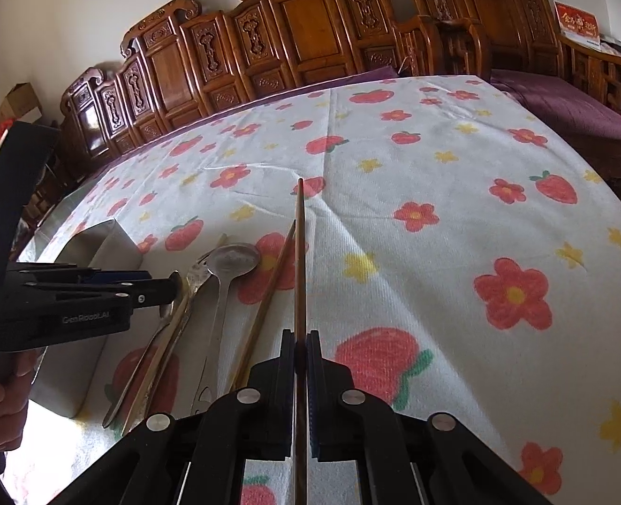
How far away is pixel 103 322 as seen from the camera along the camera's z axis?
10.8 cm

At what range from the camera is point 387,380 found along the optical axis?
0.137 m

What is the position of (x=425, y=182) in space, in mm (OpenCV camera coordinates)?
(103, -64, 242)

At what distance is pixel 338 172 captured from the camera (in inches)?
11.29

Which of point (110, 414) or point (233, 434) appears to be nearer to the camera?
point (233, 434)

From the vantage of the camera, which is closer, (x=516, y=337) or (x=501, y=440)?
(x=501, y=440)

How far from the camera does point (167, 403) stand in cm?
15.6

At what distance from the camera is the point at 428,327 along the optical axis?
0.151m

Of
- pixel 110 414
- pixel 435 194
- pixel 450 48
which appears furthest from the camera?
pixel 450 48

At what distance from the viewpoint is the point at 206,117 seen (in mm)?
1170

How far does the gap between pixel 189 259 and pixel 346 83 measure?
0.947 metres

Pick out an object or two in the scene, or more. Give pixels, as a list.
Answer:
- long reddish-brown wooden chopstick [299, 281]

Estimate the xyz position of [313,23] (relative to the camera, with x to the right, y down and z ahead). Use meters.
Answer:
(0.023, -0.945, 0.912)

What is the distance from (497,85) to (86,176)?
2.167 m

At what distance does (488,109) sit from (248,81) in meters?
1.079

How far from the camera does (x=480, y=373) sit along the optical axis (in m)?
0.123

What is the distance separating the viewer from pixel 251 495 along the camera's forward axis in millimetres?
107
